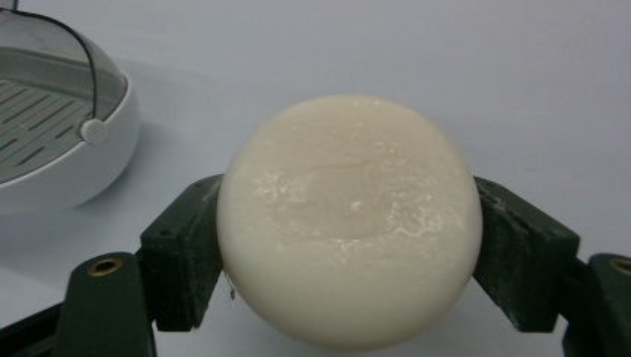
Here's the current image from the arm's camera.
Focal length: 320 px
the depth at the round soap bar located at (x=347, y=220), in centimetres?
Approximately 6.4 cm.
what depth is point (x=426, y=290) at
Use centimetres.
Approximately 6.0 cm.
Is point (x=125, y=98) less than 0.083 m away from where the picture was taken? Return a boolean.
False
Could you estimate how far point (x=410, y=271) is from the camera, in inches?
Approximately 2.4 in.
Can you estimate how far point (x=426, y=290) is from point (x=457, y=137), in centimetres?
Approximately 12.0 cm.
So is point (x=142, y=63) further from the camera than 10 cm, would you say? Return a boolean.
True
